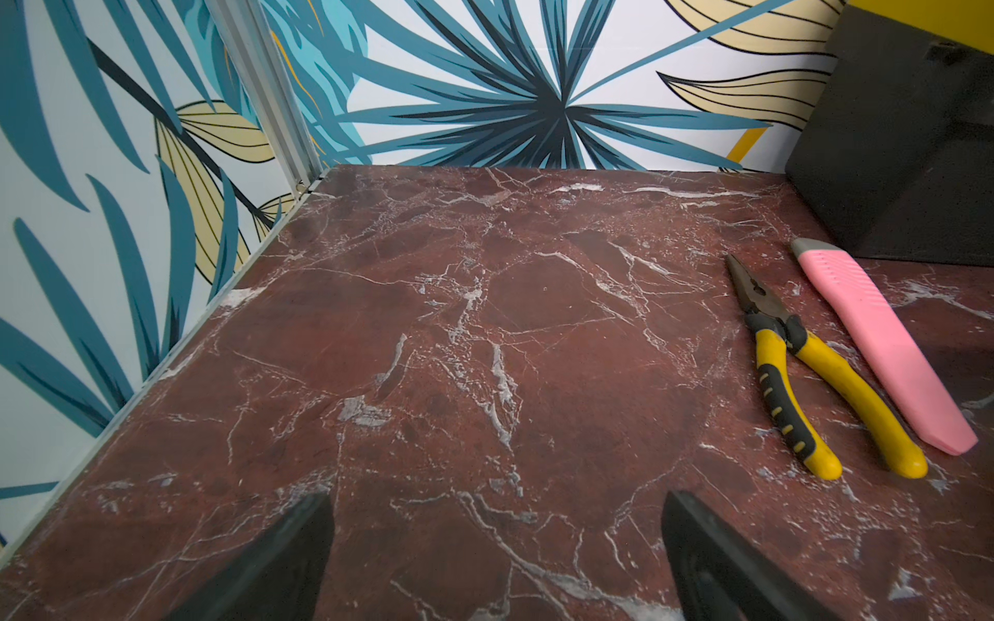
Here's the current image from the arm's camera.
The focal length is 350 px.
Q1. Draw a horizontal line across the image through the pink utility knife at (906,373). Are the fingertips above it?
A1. no

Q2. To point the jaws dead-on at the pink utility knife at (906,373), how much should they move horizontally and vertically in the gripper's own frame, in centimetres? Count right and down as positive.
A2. (23.7, 3.4)

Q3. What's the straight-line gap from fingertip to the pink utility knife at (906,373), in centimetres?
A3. 26.0

